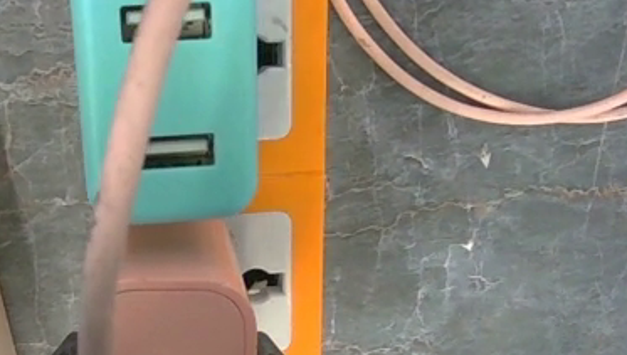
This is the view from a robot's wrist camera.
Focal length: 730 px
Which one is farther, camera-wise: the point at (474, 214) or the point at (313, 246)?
The point at (474, 214) is deeper.
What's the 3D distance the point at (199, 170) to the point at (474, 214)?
Close to 11.8 centimetres.
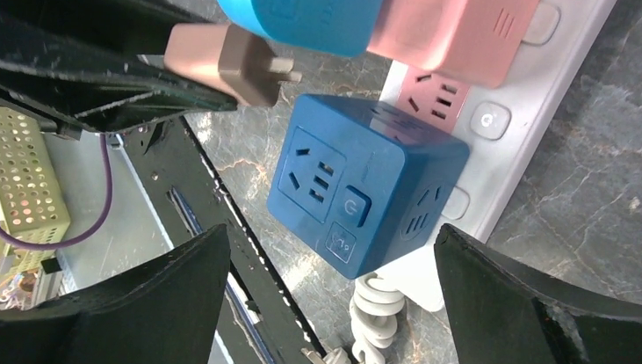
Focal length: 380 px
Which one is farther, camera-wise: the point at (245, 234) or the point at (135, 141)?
The point at (135, 141) is deeper.
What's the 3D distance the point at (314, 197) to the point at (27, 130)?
Close to 71.7 centimetres.
